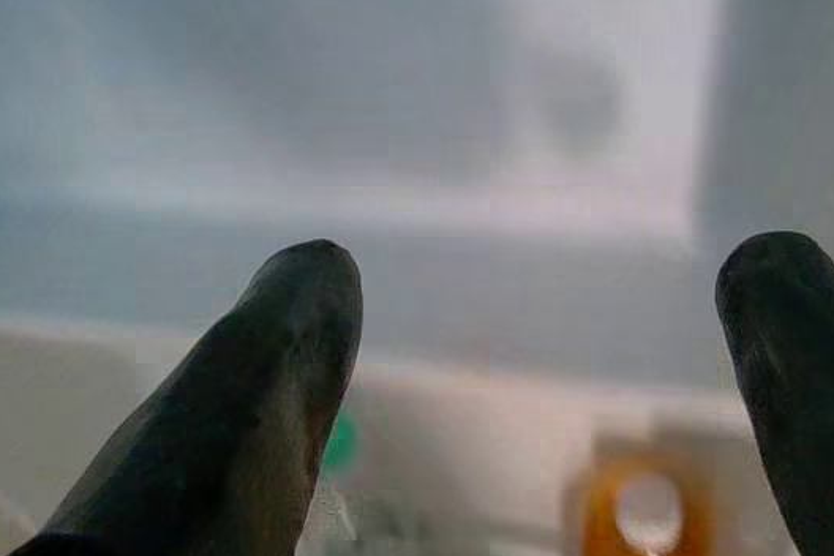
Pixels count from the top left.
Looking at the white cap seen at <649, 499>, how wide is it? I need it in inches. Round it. 1 inch wide.
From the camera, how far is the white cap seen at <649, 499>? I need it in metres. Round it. Approximately 0.27 metres.
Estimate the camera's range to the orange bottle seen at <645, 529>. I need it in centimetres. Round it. About 26 centimetres.
